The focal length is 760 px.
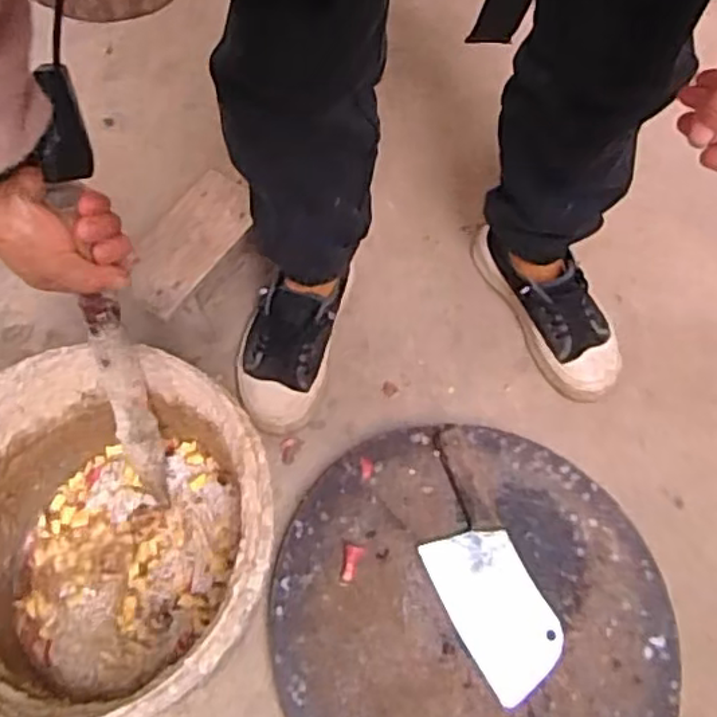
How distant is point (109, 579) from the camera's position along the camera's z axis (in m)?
0.723

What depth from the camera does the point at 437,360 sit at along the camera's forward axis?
890 mm

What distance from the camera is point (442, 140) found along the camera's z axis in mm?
1028

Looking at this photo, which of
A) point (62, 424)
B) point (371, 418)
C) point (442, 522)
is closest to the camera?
point (62, 424)

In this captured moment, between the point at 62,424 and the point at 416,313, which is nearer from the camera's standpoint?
the point at 62,424

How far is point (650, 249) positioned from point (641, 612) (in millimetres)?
447

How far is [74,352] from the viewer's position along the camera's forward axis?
23.84 inches

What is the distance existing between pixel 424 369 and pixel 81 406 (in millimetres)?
389

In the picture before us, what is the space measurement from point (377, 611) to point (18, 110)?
53.7 centimetres

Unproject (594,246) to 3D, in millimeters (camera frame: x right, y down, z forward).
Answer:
(295, -148, 949)

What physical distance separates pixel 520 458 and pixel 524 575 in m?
0.113

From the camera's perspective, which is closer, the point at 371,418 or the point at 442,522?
the point at 442,522

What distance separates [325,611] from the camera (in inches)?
29.10

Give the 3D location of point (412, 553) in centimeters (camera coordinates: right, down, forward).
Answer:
(5.0, 17.6, 76.1)

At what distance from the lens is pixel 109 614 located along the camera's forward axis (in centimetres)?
71.5

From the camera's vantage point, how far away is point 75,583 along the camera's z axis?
0.722 meters

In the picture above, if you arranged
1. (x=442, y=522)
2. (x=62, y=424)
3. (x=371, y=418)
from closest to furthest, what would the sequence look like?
1. (x=62, y=424)
2. (x=442, y=522)
3. (x=371, y=418)

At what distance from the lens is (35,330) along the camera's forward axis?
892mm

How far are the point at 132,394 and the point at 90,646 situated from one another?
24.4cm

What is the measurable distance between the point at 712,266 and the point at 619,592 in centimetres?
44.5

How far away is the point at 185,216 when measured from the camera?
0.844 meters

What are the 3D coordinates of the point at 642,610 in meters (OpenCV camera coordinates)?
(0.258, 0.220, 0.746)
